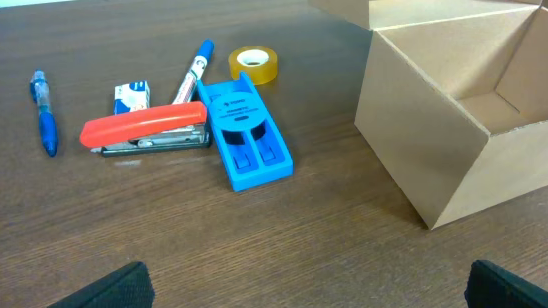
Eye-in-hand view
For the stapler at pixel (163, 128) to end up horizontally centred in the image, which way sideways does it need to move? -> Right.
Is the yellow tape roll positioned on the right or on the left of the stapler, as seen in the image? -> Right.
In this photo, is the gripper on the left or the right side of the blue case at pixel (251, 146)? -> Right.
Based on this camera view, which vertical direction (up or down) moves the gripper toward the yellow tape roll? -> Up.
